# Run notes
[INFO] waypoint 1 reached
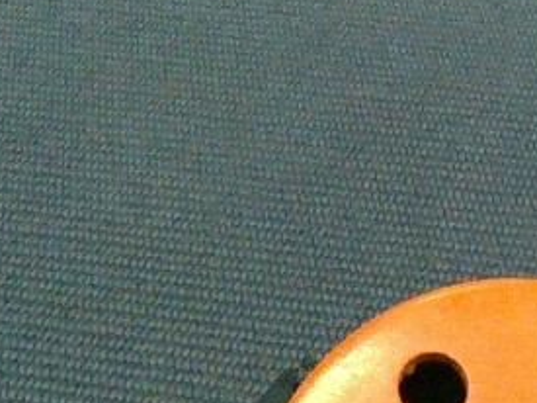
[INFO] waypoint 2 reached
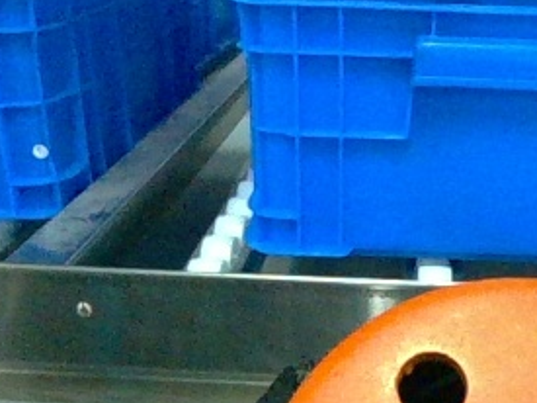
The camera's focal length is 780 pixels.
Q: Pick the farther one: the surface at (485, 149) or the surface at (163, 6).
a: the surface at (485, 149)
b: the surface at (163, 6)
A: b: the surface at (163, 6)
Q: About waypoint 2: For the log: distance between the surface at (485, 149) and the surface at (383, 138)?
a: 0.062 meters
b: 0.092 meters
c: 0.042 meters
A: a: 0.062 meters
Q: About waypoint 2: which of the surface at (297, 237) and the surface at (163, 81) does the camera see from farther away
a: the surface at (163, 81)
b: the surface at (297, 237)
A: a: the surface at (163, 81)
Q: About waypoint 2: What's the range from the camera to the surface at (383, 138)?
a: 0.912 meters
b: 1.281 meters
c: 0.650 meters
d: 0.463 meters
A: d: 0.463 meters
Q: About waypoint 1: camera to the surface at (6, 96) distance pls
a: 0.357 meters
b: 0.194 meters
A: b: 0.194 meters
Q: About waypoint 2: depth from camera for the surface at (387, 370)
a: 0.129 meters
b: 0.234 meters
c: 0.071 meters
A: c: 0.071 meters
